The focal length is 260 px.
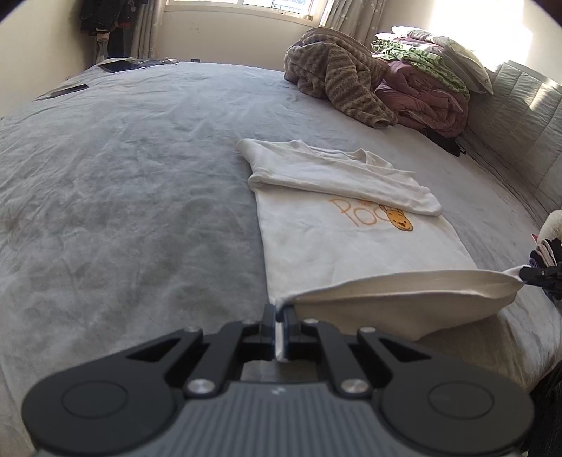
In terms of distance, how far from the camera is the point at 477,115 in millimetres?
929

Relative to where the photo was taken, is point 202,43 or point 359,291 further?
point 202,43

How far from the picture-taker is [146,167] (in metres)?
0.332

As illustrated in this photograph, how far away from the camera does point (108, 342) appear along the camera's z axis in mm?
164

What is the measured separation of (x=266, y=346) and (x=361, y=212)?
304mm

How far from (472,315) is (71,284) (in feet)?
1.210

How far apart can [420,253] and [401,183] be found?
184 millimetres

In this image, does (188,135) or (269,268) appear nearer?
(269,268)

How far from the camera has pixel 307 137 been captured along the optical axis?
1.762 feet

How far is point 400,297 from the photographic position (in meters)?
0.176

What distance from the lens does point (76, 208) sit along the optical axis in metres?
0.248

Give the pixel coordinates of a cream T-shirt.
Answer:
(344, 243)

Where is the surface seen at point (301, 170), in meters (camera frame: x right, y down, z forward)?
(0.036, -0.118, 0.389)

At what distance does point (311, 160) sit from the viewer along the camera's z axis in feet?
1.390

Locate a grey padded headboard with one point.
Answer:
(520, 116)

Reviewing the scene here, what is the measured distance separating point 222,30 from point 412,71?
188.3cm

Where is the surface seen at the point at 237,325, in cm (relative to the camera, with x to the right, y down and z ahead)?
(-1.6, 3.0, 9.9)

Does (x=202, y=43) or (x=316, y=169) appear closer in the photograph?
(x=316, y=169)

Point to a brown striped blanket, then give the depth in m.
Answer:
[337,84], 0.784 m

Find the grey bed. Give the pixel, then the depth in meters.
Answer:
(123,197), 0.279 meters

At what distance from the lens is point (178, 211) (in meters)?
0.280
